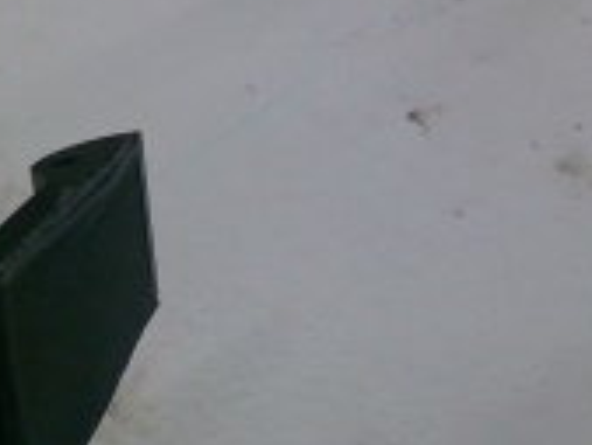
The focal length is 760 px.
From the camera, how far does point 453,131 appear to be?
0.238m

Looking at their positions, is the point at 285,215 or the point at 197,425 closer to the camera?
the point at 197,425

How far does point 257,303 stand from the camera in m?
0.200

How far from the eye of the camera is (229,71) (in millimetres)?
271

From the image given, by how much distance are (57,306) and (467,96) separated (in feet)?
0.641

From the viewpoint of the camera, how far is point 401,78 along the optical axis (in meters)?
0.259

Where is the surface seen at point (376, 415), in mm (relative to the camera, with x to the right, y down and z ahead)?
(19, 43, 175)

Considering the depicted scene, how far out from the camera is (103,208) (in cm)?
9.0

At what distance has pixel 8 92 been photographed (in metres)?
0.273

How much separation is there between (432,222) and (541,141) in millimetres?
50

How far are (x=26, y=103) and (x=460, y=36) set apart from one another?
155 mm

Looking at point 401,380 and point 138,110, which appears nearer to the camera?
point 401,380

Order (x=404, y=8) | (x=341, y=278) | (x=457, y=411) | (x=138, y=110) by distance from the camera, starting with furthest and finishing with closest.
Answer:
(x=404, y=8) → (x=138, y=110) → (x=341, y=278) → (x=457, y=411)

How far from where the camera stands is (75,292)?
84 millimetres

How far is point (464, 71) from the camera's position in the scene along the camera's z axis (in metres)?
0.259

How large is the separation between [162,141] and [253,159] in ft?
0.104

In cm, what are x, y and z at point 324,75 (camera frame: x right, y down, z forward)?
(1.0, -5.2, 26.4)

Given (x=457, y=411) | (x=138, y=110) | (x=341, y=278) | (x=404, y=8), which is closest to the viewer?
(x=457, y=411)

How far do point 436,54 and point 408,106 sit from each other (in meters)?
0.031

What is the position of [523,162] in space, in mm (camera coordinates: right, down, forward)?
(70, -18, 226)

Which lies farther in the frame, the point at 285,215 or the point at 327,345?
the point at 285,215

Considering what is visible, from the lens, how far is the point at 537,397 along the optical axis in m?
0.173

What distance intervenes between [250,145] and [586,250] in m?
0.107
